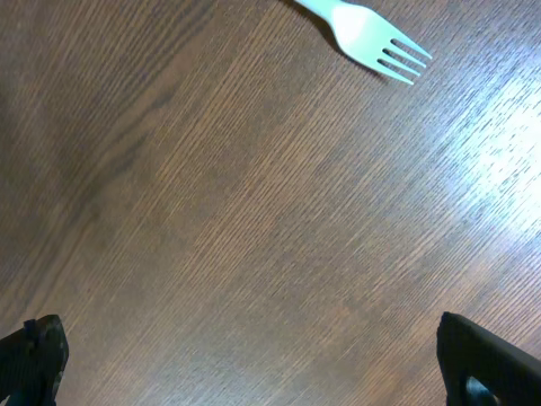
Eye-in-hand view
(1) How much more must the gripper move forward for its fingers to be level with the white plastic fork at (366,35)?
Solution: Around 15.2 centimetres forward.
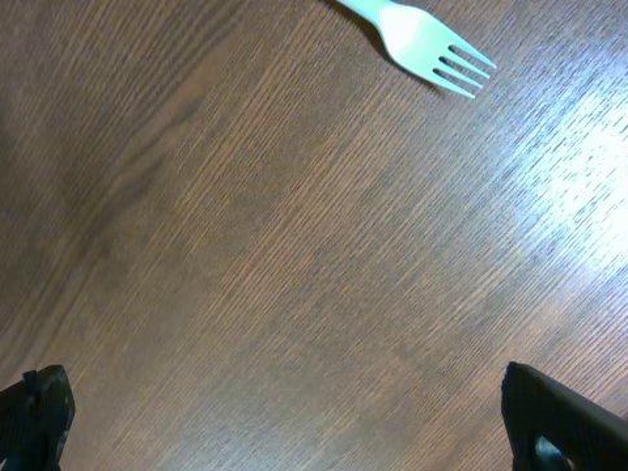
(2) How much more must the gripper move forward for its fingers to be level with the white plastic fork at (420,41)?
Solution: Around 15.2 centimetres forward.
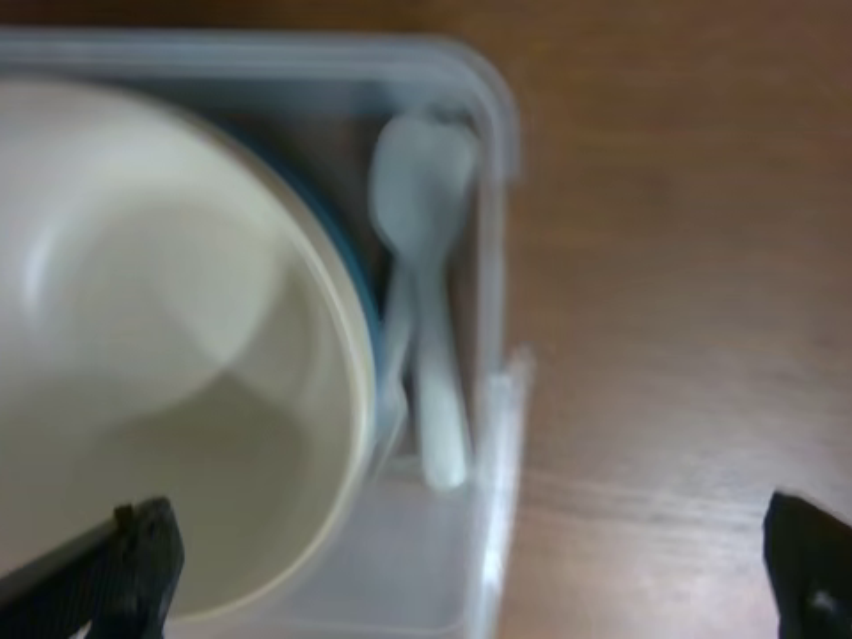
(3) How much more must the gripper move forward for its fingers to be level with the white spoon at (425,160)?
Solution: Around 15.2 centimetres forward.
